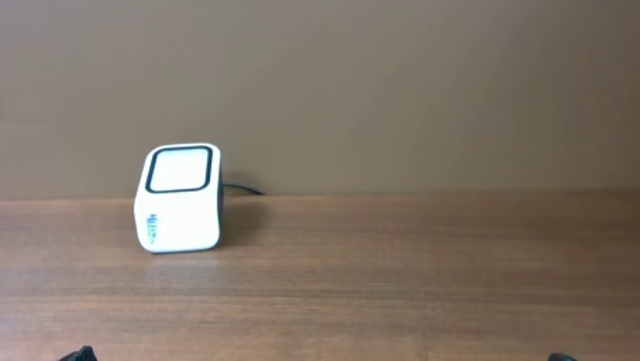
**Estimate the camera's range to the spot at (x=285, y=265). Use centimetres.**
I'd say 47.4 centimetres.

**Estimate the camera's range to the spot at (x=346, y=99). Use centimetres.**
I'd say 58.9 centimetres.

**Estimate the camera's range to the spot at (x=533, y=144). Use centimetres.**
I'd say 60.0 centimetres.

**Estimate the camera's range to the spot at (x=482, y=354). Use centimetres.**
I'd say 34.6 centimetres.

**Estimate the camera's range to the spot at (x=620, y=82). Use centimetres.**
I'd say 56.5 centimetres.

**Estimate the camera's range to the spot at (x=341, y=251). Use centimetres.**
I'd say 49.4 centimetres.

